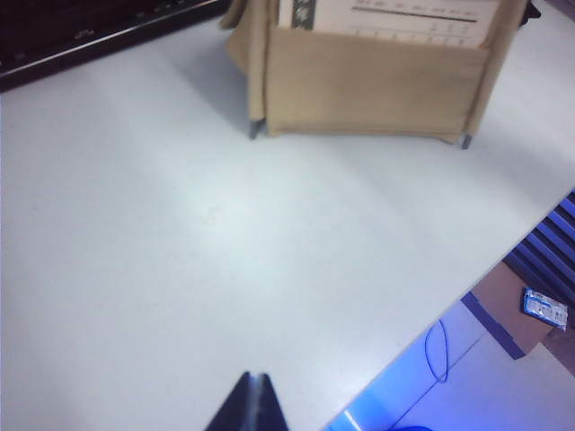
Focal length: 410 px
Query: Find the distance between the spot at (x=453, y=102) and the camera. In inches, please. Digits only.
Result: 12.8
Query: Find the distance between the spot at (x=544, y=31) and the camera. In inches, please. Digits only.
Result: 19.3
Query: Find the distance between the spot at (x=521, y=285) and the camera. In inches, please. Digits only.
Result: 49.0
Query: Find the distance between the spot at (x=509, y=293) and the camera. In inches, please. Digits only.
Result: 48.1
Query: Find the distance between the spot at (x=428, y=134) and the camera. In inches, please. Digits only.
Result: 13.8
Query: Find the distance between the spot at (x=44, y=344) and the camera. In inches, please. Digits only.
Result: 8.8
